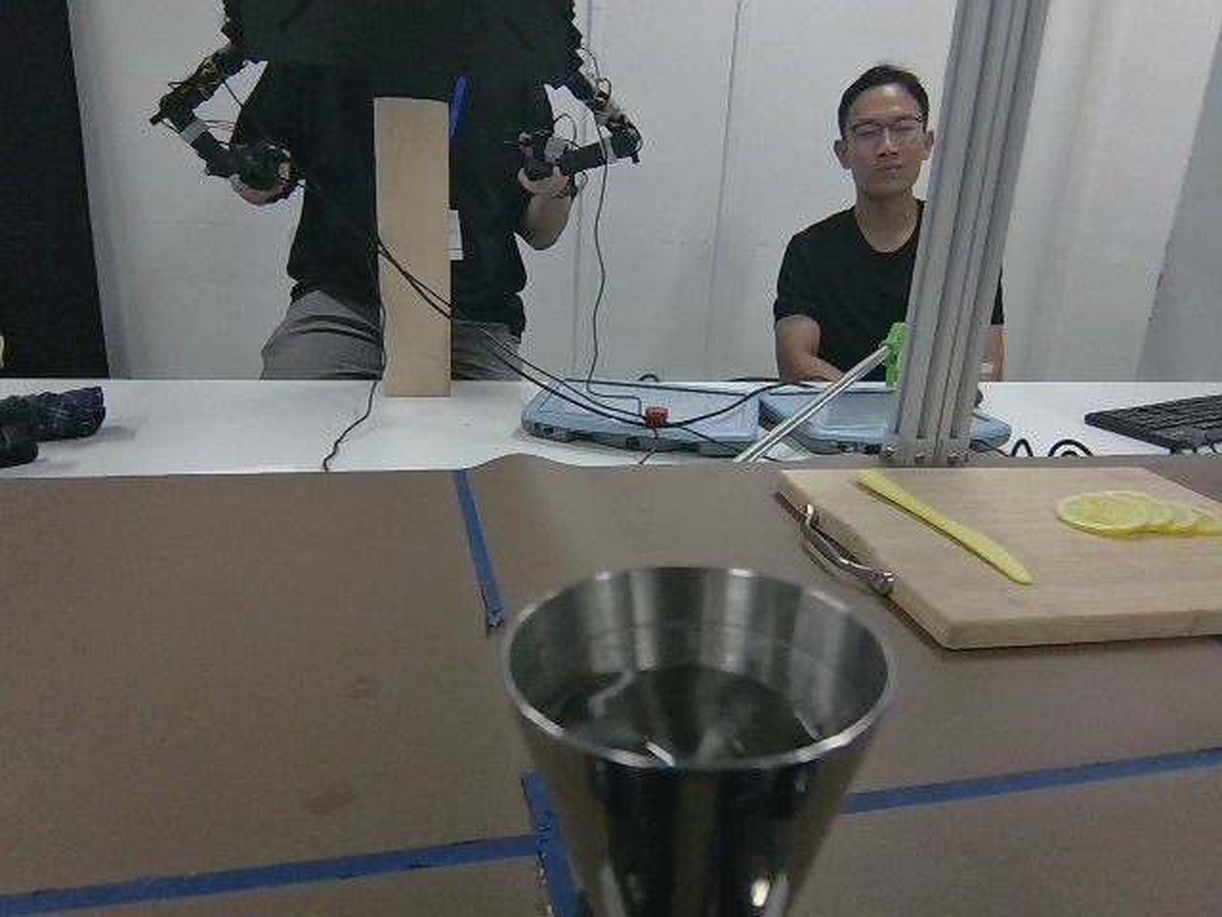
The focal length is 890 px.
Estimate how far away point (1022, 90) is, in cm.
66.3
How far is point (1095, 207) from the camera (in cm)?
239.1
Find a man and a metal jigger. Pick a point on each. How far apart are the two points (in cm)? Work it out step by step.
Man: at (846, 268), depth: about 188.3 cm
Metal jigger: at (697, 705), depth: about 13.3 cm
Difference in the image plane: about 66.1 cm
Depth difference = 188.3 - 13.3 = 175.0 cm
Distance = sqrt(difference in the image plane^2 + depth difference^2) = sqrt(66.1^2 + 175.0^2) = 187.1 cm
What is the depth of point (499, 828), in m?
0.332
